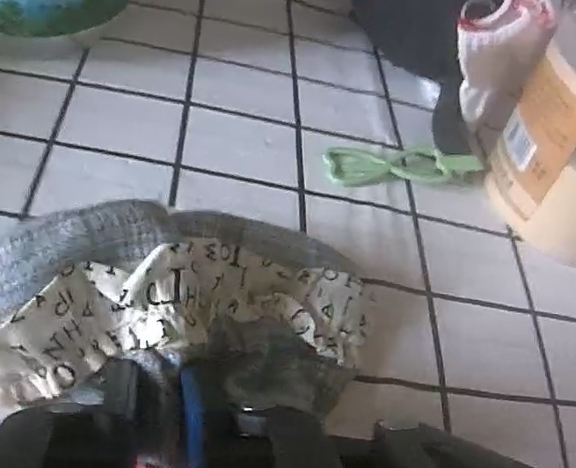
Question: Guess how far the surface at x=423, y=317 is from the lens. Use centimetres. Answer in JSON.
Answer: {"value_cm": 21.5}

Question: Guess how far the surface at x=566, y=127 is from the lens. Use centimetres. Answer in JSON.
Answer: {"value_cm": 23.8}

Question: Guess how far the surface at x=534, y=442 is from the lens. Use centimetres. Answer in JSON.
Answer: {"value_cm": 18.8}

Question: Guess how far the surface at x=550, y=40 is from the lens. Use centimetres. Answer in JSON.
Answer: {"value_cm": 24.6}

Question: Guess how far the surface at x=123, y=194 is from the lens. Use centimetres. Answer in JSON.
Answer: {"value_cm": 22.2}

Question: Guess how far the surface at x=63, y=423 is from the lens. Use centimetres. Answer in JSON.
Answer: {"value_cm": 9.6}

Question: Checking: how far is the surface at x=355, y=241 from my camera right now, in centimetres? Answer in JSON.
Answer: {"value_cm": 23.4}

